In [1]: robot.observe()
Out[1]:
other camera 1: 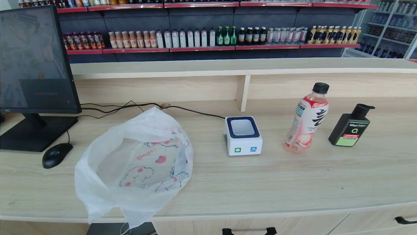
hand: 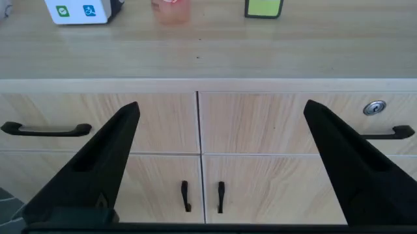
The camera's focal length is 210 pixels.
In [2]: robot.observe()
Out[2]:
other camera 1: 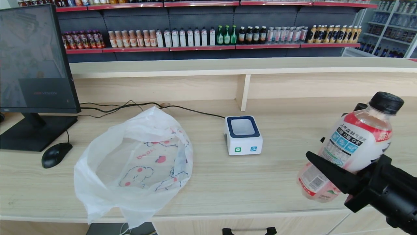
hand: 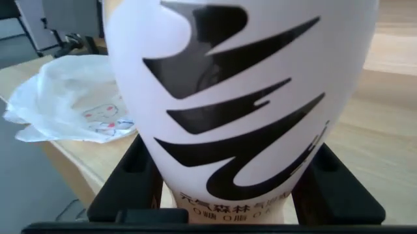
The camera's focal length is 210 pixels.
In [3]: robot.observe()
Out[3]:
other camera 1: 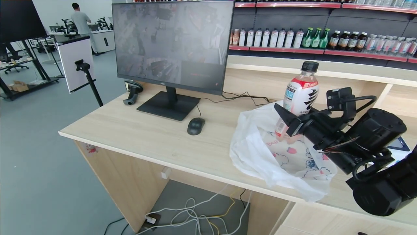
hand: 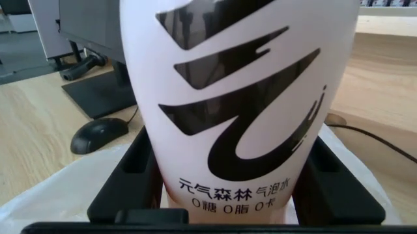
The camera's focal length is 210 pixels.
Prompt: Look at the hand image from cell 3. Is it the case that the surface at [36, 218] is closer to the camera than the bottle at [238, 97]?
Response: No.

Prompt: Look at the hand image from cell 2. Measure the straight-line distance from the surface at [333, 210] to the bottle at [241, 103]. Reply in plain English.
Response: Measured in 3D, the distance from the surface at [333, 210] to the bottle at [241, 103] is 45 millimeters.

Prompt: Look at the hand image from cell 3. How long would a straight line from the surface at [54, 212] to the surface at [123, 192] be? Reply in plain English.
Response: Going straight from the surface at [54, 212] to the surface at [123, 192] covers 222 millimeters.

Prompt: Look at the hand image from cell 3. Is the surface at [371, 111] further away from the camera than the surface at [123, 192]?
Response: Yes.

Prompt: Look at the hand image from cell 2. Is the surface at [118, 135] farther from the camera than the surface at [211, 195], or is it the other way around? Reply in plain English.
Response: Given the surface at [118, 135] and the surface at [211, 195], the farther one from the lens is the surface at [118, 135].

